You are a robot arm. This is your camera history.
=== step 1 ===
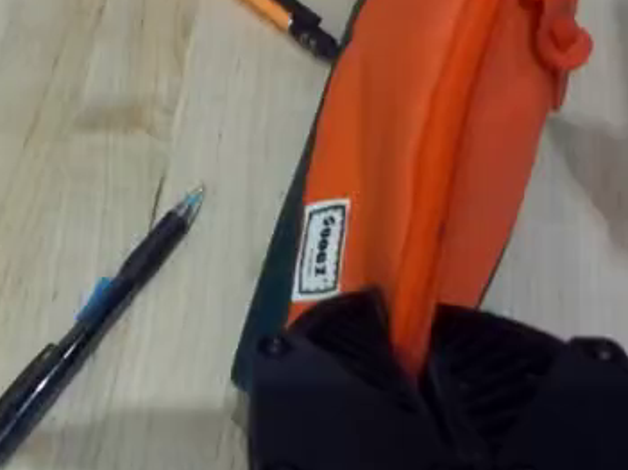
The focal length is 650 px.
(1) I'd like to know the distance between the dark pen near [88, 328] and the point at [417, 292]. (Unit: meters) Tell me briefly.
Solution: It's about 0.138 meters.
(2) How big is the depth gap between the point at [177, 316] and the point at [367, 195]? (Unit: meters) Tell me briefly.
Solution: By about 0.055 meters.
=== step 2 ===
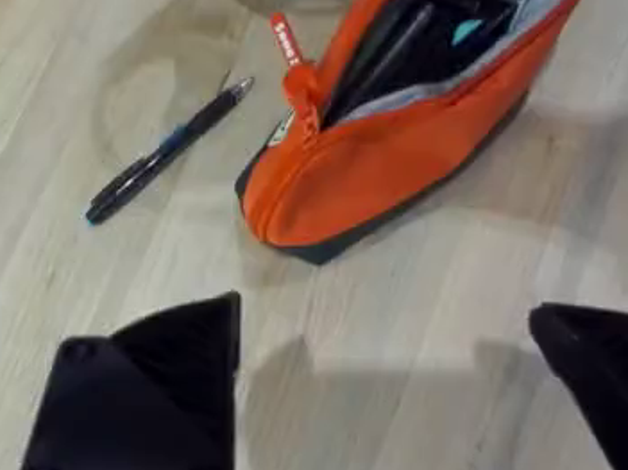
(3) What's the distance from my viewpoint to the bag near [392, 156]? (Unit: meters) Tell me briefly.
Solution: It's about 0.343 meters away.
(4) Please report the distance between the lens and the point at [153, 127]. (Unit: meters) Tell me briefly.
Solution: 0.443 meters.
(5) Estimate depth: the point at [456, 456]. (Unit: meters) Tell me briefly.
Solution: That's 0.362 meters.
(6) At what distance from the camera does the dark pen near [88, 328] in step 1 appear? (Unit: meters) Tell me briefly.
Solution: That's 0.251 meters.
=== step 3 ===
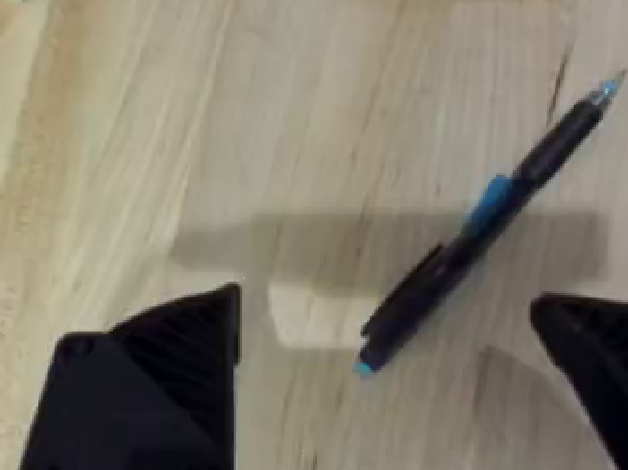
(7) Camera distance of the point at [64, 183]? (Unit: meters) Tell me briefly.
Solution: About 0.289 meters.
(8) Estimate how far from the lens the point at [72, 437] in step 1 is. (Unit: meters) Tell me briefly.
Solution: That's 0.242 meters.
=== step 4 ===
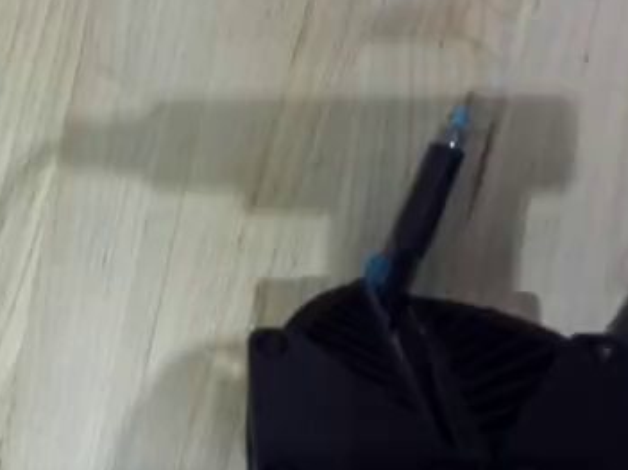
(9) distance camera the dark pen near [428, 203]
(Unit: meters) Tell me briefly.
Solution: The camera is 0.209 meters from the dark pen near [428, 203].
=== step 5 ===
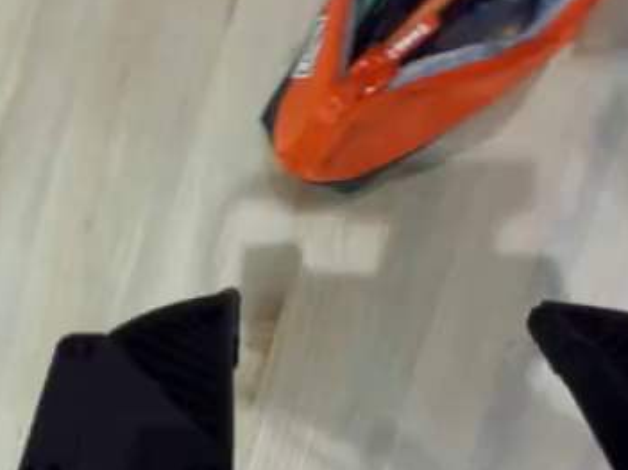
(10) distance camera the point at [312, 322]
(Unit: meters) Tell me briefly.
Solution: Looks like 0.420 meters.
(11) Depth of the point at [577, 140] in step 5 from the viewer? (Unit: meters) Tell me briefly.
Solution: The point at [577, 140] in step 5 sits about 0.409 meters away.
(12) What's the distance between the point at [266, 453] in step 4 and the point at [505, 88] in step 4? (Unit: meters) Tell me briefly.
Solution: Straight line: 0.143 meters.
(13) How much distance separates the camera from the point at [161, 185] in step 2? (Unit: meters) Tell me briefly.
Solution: 0.430 meters or so.
